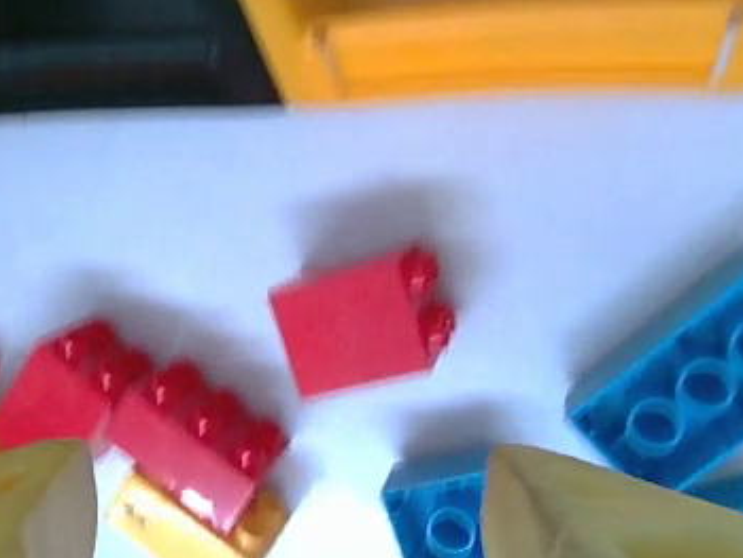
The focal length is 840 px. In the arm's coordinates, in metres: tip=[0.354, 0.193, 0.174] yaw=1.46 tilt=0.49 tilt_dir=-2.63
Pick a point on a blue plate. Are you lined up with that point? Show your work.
Blue plate: at (710, 363)
Going straight down, the gripper lands at: (454, 262)
Error right in the picture ≈ 0.065 m
Error up in the picture ≈ -0.018 m
Picture right, in the arm's axes = (cos(yaw), sin(yaw)) = (cos(1.46), sin(1.46)) = (0.111, 0.994)
Picture up, in the arm's axes = (-sin(yaw), cos(yaw)) = (-0.994, 0.111)
Move = error right * picture right + error up * picture up = 0.065 * (0.111, 0.994) + (-0.018) * (-0.994, 0.111) = (0.025, 0.063) m
Target = tip + move = (0.354, 0.193) + (0.025, 0.063) = (0.379, 0.256) m
Distance to move = sqrt(0.025^2 + 0.063^2) = 0.068 m
Lined up (within 0.02 m)? 0.068 >= 0.02, so no
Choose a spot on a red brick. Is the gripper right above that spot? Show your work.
Red brick: at (359, 319)
Going straight down, the gripper lands at: (454, 262)
Error right in the picture ≈ -0.021 m
Error up in the picture ≈ -0.011 m
Picture right, in the arm's axes = (cos(yaw), sin(yaw)) = (cos(1.46), sin(1.46)) = (0.111, 0.994)
Picture up, in the arm's axes = (-sin(yaw), cos(yaw)) = (-0.994, 0.111)
Move = error right * picture right + error up * picture up = -0.021 * (0.111, 0.994) + (-0.011) * (-0.994, 0.111) = (0.009, -0.022) m
Target = tip + move = (0.354, 0.193) + (0.009, -0.022) = (0.363, 0.171) m
Distance to move = sqrt(0.009^2 + (-0.022)^2) = 0.024 m
Lined up (within 0.02 m)? 0.024 >= 0.02, so no
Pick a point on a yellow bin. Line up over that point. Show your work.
Yellow bin: at (519, 37)
Going straight down, the gripper lands at: (454, 262)
Error right in the picture ≈ 0.019 m
Error up in the picture ≈ 0.062 m
Picture right, in the arm's axes = (cos(yaw), sin(yaw)) = (cos(1.46), sin(1.46)) = (0.111, 0.994)
Picture up, in the arm's axes = (-sin(yaw), cos(yaw)) = (-0.994, 0.111)
Move = error right * picture right + error up * picture up = 0.019 * (0.111, 0.994) + 0.062 * (-0.994, 0.111) = (-0.060, 0.026) m
Target = tip + move = (0.354, 0.193) + (-0.060, 0.026) = (0.294, 0.219) m
Distance to move = sqrt((-0.060)^2 + 0.026^2) = 0.065 m
Already lined up (within 0.02 m)? 0.065 >= 0.02, so no
